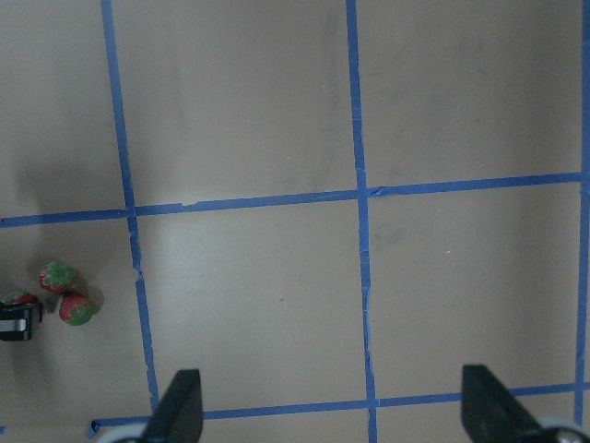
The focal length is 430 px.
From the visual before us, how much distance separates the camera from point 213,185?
0.449m

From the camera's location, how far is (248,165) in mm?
447

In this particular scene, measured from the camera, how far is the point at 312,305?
46.9cm

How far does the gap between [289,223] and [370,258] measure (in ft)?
0.313

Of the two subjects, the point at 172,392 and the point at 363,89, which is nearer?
the point at 172,392

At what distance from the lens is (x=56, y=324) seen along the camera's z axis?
470 millimetres

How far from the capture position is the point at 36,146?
0.442 m

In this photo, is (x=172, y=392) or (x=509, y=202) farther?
(x=509, y=202)

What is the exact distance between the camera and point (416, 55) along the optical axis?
1.416 feet

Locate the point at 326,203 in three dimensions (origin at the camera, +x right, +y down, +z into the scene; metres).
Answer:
(0.032, -0.020, 0.453)

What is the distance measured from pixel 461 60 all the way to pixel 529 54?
7.0 cm

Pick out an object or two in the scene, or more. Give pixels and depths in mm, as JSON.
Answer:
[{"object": "strawberries", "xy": [59, 276], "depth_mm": 438}]

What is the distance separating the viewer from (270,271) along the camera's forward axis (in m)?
0.463

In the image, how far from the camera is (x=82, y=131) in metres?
0.440

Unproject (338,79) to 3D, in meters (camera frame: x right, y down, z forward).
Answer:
(0.043, -0.145, 0.435)

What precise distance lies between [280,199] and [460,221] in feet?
0.633

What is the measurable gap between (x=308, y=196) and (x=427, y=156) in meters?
0.131
